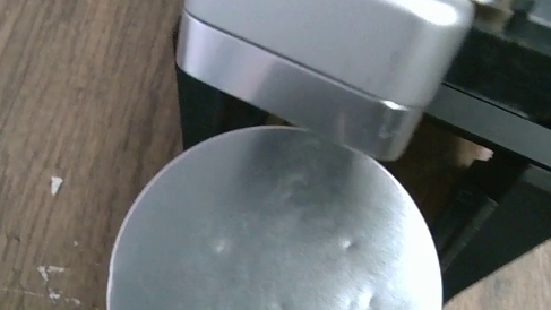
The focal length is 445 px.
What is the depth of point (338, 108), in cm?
6.7
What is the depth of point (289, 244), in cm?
11.0
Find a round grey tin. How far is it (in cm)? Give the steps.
Position in the image: (274, 304)
Opposite edges: (106, 294), (442, 294)
Size in the image = 442 - 106 = 336 px
Real size ~ 8.2 cm
Distance = focal length * real size / size in the image = 445 * 8.2 / 336 = 10.9 cm
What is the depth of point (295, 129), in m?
0.12
